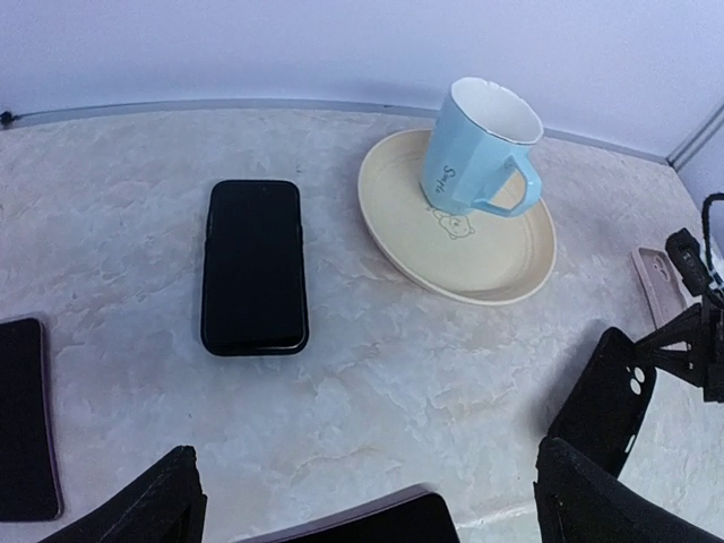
(1) Distance of pixel 247,497 from the lens? Use centimeters. Answer in a sentence.
Solution: The distance between the lens and pixel 247,497 is 22.0cm.
(2) Locate a plate and estimate the distance from the camera (centimeters).
Solution: 498,283, 34.3cm
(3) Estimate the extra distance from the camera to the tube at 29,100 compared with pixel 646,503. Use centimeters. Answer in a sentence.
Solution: I'd need a view that shows the tube, and this one doesn't.
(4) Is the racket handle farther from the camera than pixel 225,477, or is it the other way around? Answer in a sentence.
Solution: The camera can't see the racket handle from here.
(5) Pick the farther one: pixel 416,363 or pixel 263,526. Answer in a sentence.
Solution: Of pixel 416,363 and pixel 263,526, the camera is farther from pixel 416,363.
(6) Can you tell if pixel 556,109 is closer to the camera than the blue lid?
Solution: The camera can't see the blue lid from here.
